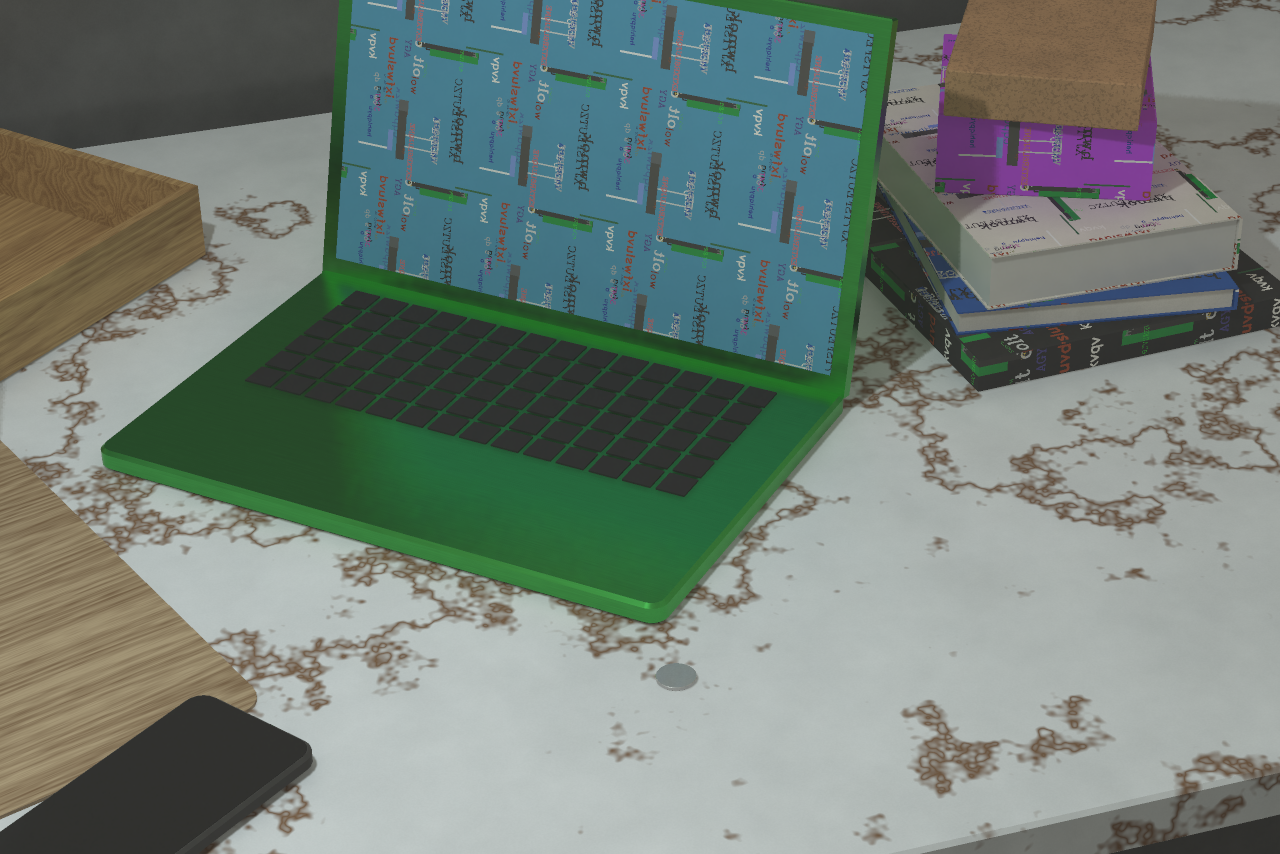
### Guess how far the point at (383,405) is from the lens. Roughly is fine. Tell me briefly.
About 5 feet.

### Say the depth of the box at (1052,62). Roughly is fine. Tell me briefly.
That's 5 feet.

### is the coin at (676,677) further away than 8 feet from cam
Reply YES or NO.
NO

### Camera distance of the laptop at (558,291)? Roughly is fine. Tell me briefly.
I'd say 5 feet.

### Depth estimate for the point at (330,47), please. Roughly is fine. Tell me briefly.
Around 6 feet.

